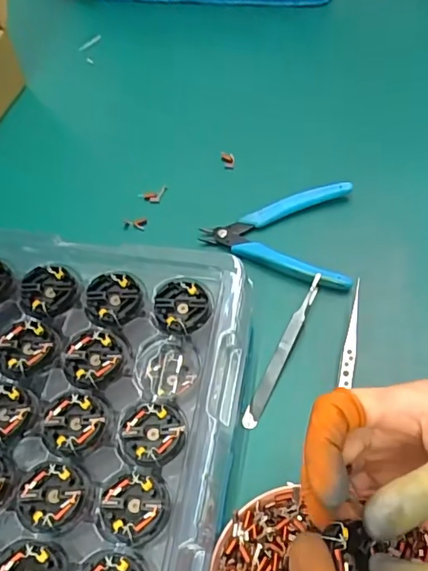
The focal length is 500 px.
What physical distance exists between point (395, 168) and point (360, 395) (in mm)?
705

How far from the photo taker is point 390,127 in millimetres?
768

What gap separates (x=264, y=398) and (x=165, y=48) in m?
0.471

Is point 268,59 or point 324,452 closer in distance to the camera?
point 324,452

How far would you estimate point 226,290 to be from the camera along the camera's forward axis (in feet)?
1.023

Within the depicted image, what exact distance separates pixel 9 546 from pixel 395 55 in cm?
67.0

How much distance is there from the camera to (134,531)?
229mm

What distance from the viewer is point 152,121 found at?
2.441ft

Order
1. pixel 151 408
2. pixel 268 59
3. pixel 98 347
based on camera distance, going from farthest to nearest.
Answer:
pixel 268 59 → pixel 98 347 → pixel 151 408

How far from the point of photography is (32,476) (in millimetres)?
251

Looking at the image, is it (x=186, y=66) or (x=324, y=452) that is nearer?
(x=324, y=452)

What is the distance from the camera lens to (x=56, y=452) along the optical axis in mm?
257

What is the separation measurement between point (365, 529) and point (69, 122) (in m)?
0.682

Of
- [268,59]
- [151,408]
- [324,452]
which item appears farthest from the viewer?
[268,59]

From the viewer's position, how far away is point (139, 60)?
2.192 feet

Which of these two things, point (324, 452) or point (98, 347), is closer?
point (324, 452)

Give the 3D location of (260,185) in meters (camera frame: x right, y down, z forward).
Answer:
(0.082, -0.144, 0.834)

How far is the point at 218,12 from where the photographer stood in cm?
58.6

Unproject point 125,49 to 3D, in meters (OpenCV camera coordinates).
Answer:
(-0.093, -0.258, 0.658)

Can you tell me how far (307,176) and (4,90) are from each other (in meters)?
0.451

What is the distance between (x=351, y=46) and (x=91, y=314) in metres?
0.490

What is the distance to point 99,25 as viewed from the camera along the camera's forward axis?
0.635m

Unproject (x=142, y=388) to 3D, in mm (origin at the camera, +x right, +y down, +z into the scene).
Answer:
(-37, 60, 274)
